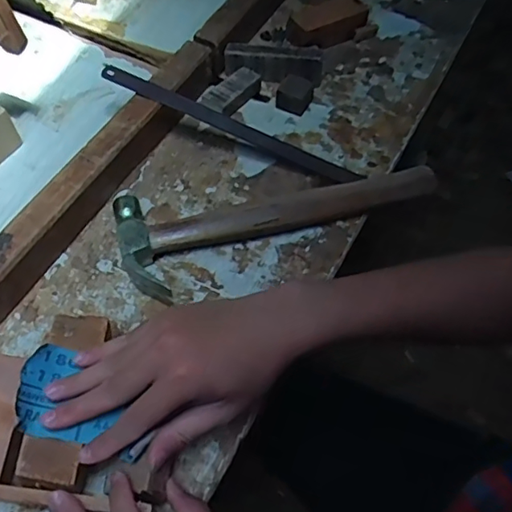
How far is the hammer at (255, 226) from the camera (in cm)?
53.1
